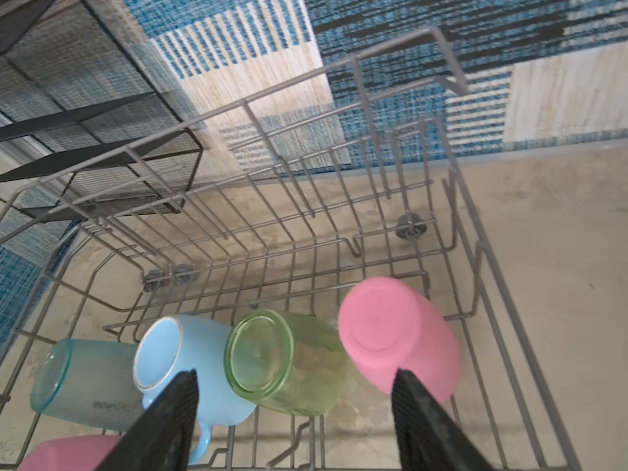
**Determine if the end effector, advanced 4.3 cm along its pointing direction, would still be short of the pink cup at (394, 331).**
yes

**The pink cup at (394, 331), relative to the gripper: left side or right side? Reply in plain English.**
With respect to the fingers, the pink cup at (394, 331) is located on the right.

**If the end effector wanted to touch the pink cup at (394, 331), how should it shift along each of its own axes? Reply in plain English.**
In the end effector's own frame, reaching the pink cup at (394, 331) takes a move of 6.6 cm to the right, 7.3 cm down and 9.2 cm forward.

